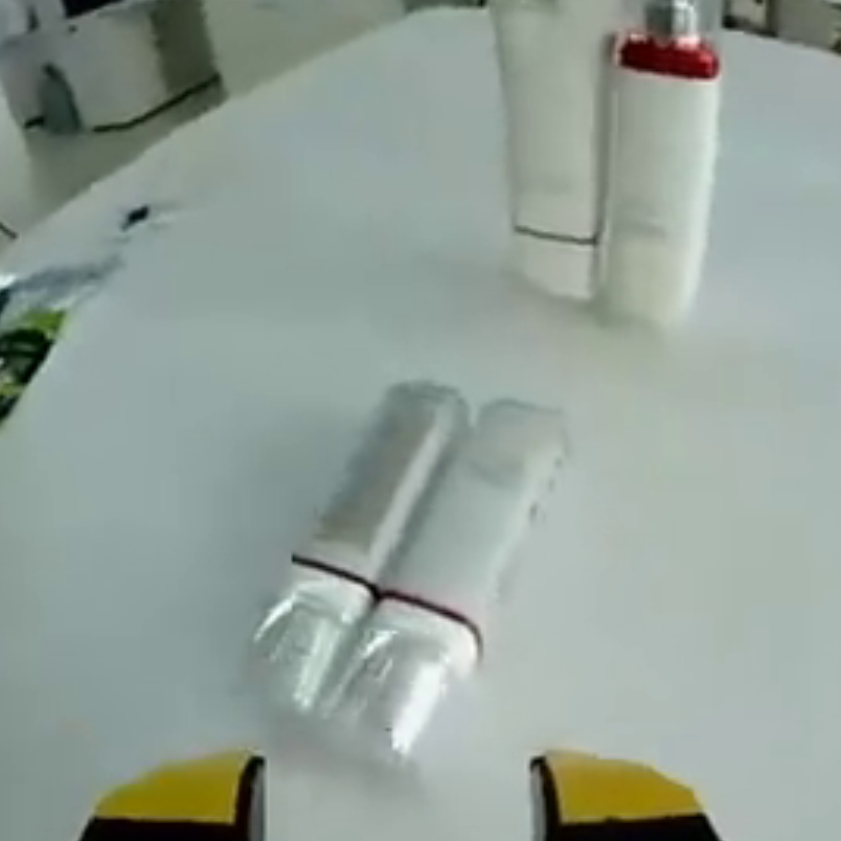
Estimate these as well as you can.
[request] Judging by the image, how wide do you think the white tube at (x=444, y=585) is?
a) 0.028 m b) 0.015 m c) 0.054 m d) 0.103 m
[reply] a
